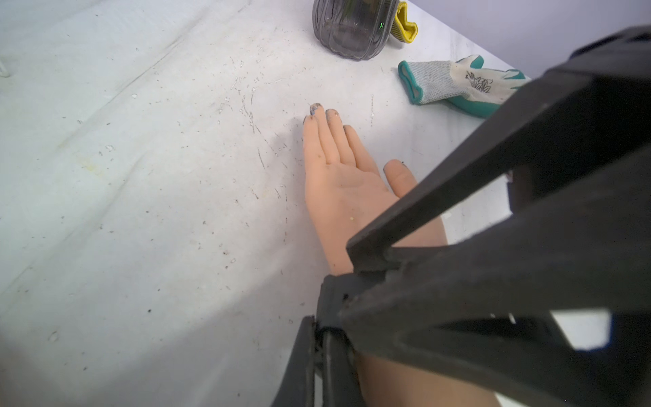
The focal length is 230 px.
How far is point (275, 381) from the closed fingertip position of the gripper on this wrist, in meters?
0.049

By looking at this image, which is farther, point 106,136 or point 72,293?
point 106,136

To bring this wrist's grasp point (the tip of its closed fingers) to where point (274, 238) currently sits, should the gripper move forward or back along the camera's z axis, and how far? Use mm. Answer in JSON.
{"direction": "forward", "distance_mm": 59}

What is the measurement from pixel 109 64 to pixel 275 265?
0.222m

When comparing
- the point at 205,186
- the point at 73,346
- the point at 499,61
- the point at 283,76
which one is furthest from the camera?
the point at 499,61

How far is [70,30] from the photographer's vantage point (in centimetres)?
20.9

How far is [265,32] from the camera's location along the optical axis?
281 millimetres

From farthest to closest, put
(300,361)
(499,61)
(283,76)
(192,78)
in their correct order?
(499,61) > (283,76) > (192,78) > (300,361)

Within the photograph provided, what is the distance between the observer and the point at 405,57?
1.100 ft

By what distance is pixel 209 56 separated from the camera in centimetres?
23.4

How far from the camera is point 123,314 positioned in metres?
0.117

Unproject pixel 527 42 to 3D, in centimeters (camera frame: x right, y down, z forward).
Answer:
(38.7, -27.5, 42.4)

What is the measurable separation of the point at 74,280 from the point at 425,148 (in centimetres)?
28.2

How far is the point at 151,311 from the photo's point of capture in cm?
12.0

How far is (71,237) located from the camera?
0.421ft

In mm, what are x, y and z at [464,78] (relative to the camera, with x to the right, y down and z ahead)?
(195, -155, 307)

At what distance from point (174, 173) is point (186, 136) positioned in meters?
0.035

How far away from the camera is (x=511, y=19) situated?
42.4 centimetres

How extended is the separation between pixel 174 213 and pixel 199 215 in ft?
0.050

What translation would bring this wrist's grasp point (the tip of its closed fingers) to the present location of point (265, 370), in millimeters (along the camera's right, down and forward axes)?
(-29, 32, 24)

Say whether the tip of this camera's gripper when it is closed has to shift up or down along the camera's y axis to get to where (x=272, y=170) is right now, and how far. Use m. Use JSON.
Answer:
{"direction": "up", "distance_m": 0.073}

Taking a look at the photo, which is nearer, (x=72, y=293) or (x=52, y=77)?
(x=72, y=293)

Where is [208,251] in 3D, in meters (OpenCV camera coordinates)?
(-0.069, 0.029, 0.141)

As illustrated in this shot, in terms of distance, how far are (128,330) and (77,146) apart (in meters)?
0.125

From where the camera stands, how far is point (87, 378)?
103mm

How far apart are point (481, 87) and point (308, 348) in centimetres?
36.7

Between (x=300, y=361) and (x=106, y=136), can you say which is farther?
(x=106, y=136)
